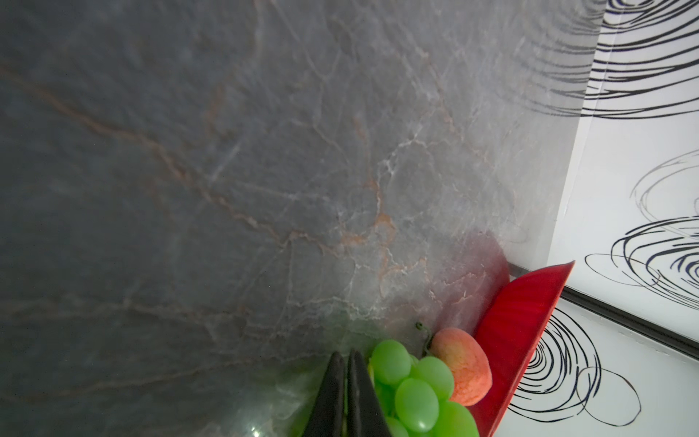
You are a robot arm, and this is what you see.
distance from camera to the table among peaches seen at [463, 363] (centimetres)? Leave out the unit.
15.8
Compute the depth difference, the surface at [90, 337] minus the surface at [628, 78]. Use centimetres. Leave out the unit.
-23.8
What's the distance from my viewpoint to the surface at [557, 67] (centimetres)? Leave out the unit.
18.1
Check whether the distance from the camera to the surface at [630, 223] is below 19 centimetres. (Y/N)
N
